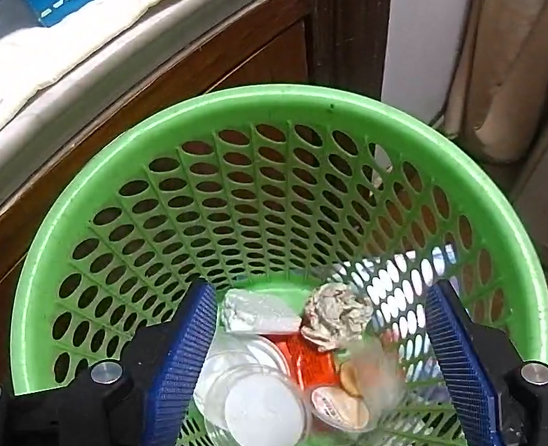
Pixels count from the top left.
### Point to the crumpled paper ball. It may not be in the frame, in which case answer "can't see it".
337,314

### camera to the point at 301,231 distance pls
Approximately 363 millimetres

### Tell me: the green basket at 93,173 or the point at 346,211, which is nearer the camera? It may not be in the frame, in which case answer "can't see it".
The green basket at 93,173

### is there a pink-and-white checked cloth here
No

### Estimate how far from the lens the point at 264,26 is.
Approximately 275 millimetres

